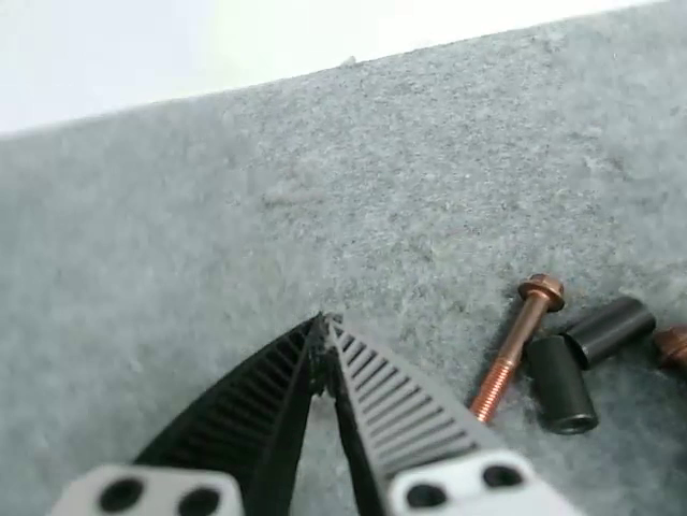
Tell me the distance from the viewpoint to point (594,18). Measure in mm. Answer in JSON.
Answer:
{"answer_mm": 382}
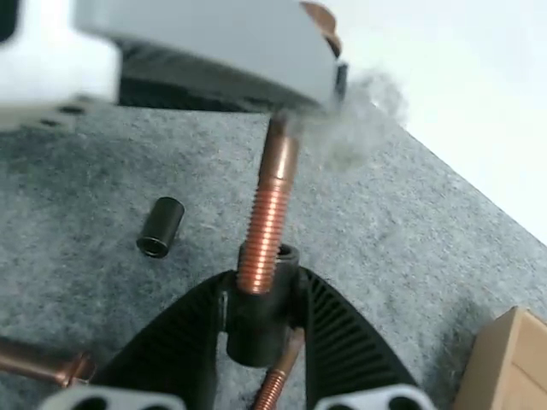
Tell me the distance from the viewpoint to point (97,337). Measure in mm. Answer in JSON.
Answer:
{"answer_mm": 175}
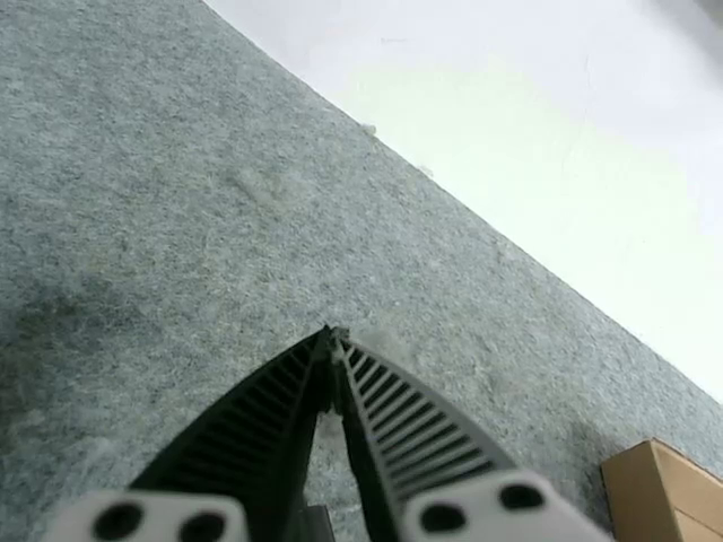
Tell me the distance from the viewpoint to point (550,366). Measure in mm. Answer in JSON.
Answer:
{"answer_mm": 372}
